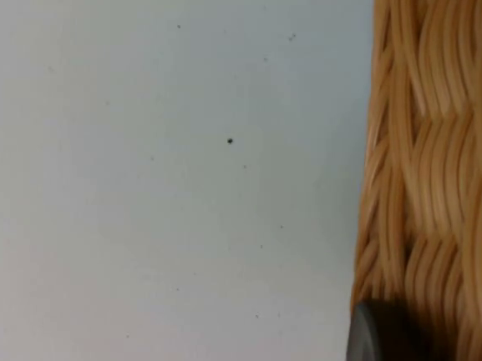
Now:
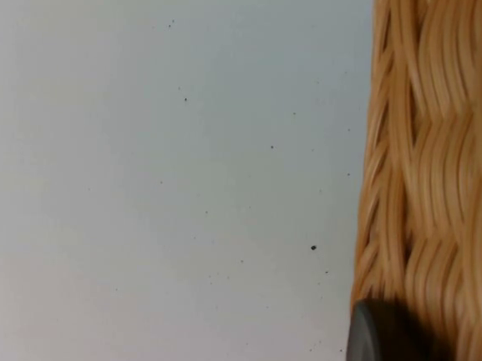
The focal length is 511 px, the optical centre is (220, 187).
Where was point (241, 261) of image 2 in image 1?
[152, 156]
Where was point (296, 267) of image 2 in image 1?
[212, 160]
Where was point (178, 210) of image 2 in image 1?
[75, 101]
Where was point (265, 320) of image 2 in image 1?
[180, 216]
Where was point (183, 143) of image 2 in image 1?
[76, 23]
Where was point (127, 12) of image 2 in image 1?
out of view
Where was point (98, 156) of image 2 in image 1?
out of view
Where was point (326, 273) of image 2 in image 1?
[244, 165]
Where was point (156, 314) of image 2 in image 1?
[57, 216]
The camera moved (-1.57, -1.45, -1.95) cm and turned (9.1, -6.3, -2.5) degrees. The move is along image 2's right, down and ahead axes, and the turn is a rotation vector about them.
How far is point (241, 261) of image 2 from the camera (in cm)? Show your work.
Match in image 1: (152, 156)
Lens distortion: small
Without the rotation = (152, 156) rotated by (-9.1, 6.3, 2.5) degrees = (208, 236)
Parallax in x = 208 − 241 = -33 px
Pixels from centre = 208 − 220 = -12 px
Depth = (focal length × move right − pixels from centre × move ahead) / parallax = (511 × (-1.57) − (-12) × (-1.95)) / (-33) = (-802.27 − 23.4) / (-33) = -825.67 / (-33) = 25.0 cm
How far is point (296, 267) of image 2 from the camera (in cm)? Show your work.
Match in image 1: (212, 160)
Lens distortion: small
Without the rotation = (212, 160) rotated by (-9.1, 6.3, 2.5) degrees = (268, 242)
Parallax in x = 268 − 296 = -28 px
Pixels from centre = 268 − 220 = 48 px
Depth = (focal length × move right − pixels from centre × move ahead) / parallax = (511 × (-1.57) − 48 × (-1.95)) / (-28) = (-802.27 − (-93.6)) / (-28) = -708.67 / (-28) = 25.3 cm
